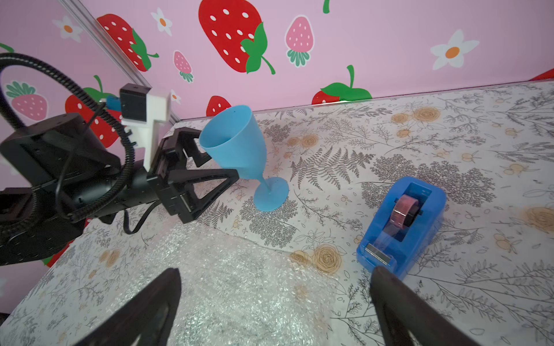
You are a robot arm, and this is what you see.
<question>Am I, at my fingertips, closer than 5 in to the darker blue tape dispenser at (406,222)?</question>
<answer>no</answer>
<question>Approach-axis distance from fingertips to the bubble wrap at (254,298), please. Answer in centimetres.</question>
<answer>Approx. 11.1 cm.</answer>
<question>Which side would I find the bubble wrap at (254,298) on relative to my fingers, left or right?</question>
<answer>Left.</answer>
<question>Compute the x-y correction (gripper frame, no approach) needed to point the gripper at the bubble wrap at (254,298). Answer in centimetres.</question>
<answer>2.9 cm to the left, 19.4 cm down.</answer>
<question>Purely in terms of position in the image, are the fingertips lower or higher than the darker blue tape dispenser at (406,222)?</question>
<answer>Lower.</answer>
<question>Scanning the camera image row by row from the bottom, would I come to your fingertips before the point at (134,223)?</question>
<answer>Yes.</answer>
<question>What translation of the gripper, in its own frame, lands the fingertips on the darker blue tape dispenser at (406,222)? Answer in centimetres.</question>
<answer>15.2 cm to the right, 6.3 cm down, 11.3 cm forward.</answer>
